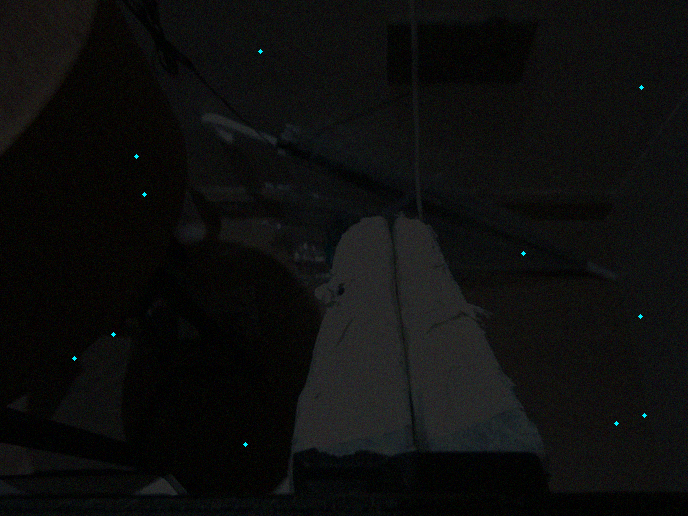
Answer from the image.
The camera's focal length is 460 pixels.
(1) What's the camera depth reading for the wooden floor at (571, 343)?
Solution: Close to 75.0 cm.
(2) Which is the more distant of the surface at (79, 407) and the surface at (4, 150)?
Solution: That would be the surface at (79, 407).
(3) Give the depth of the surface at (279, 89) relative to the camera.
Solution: 64.9 cm.
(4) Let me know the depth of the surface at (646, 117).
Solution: Somewhere near 64.6 cm.
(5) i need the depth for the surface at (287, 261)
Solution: I'd estimate 86.4 cm.
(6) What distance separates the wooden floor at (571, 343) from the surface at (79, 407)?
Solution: Estimated: 82.0 cm.
